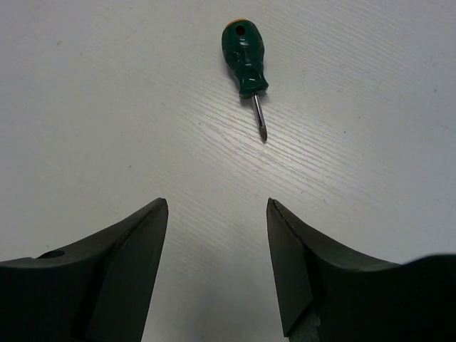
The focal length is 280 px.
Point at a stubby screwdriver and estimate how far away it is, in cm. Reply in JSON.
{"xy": [243, 46], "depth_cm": 21.8}
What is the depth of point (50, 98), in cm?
26.3
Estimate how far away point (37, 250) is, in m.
0.247
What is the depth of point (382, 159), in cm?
22.6
